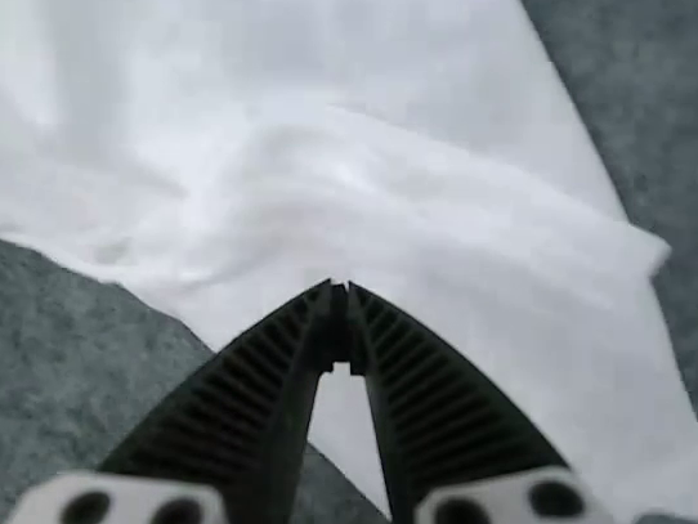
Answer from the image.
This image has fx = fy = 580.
Which is closer to the camera if you compare the white shirt at (340, 106) and the spot at pixel (227, 328)? The closer one is the white shirt at (340, 106).
Could you estimate how far the spot at pixel (216, 479) is from the camera? A rough figure will do. That's 8cm.
What depth would a depth sensor at the camera report for the spot at pixel (562, 402)? A rough figure will do. 18cm or so.
Which lies at a shorter distance from the camera: the spot at pixel (107, 249) or the spot at pixel (439, 124)? The spot at pixel (439, 124) is in front.
From where this photo was taken, how far away is the spot at pixel (586, 77)? A rough figure will do. It's about 13cm away.
How far into the scene is the spot at pixel (21, 66), counting from the camera? A rough figure will do. It's about 14cm away.
